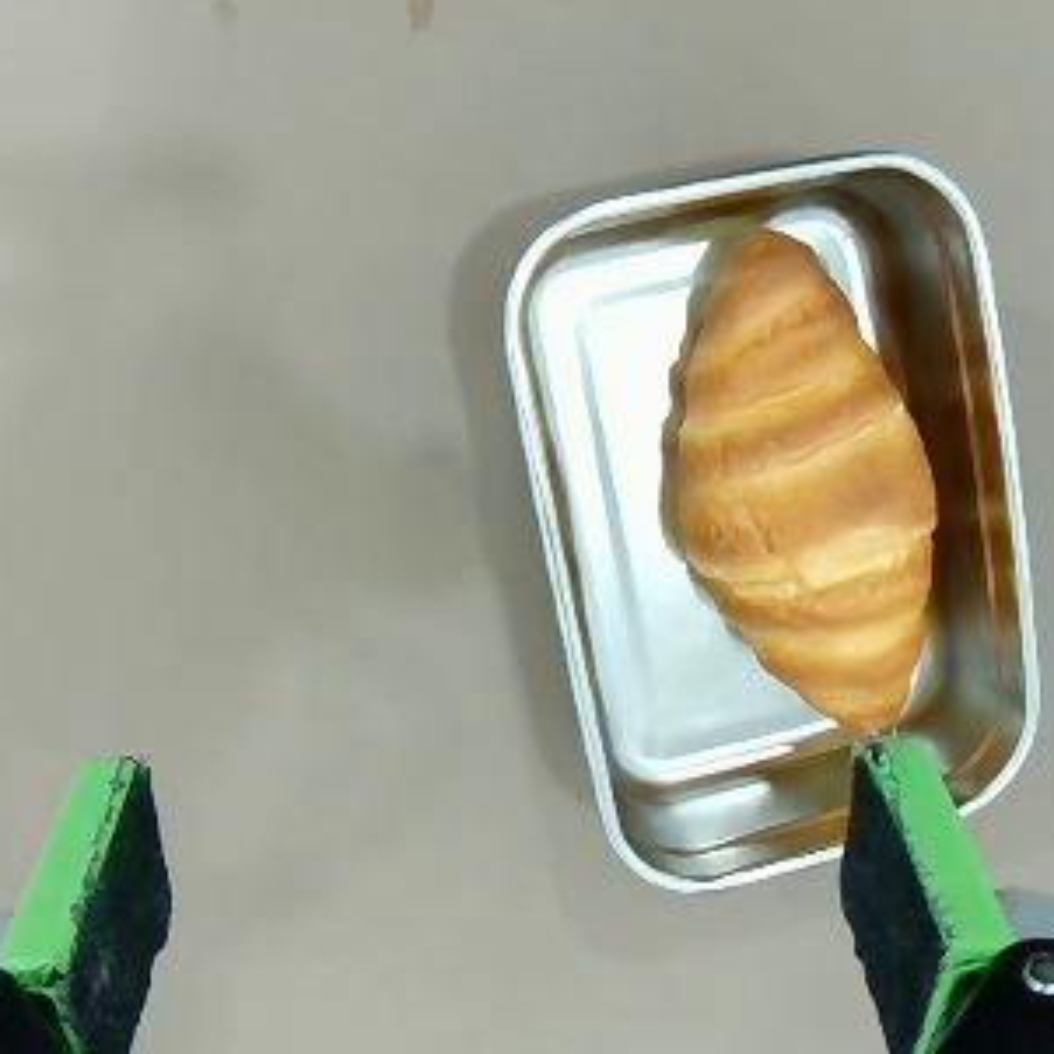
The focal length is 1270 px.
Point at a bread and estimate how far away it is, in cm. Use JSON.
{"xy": [800, 467], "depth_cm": 32.1}
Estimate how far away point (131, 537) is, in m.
0.355
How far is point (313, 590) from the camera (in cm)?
36.1
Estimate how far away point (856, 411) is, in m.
0.322
